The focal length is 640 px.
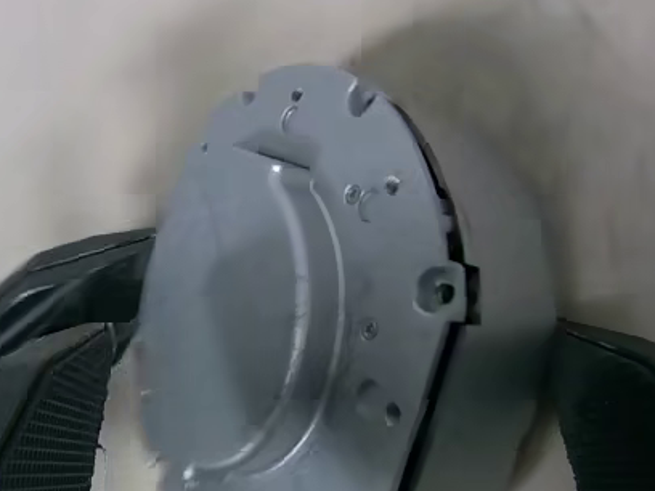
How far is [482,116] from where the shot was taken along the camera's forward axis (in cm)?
12.1

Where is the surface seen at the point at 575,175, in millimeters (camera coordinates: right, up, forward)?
(39, 11, 107)

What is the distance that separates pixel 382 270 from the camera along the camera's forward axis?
0.293 feet

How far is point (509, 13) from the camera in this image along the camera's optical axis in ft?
0.393

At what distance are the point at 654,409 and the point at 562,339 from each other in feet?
0.067

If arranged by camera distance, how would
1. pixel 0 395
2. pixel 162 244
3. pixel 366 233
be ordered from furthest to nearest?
pixel 162 244, pixel 366 233, pixel 0 395

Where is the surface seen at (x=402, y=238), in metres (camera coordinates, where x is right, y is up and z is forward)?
(0.010, 0.001, 0.087)

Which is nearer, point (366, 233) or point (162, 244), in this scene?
point (366, 233)

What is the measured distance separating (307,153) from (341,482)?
5.1cm

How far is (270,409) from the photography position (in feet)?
0.315

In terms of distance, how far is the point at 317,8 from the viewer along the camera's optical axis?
16.0 centimetres

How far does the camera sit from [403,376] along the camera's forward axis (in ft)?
0.275

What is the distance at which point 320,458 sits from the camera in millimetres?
93

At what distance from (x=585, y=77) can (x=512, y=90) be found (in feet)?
0.042

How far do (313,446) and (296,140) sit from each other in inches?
1.95

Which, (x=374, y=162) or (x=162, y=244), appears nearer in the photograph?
(x=374, y=162)

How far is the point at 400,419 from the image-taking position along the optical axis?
8.4 centimetres

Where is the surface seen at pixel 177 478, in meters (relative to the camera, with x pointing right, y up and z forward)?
(-0.029, -0.045, 0.118)

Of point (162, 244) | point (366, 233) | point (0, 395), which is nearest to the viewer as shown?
point (0, 395)

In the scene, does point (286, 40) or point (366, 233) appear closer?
point (366, 233)

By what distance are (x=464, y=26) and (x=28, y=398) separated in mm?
103

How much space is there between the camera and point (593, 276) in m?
0.103

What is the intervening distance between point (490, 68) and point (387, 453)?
0.074 meters
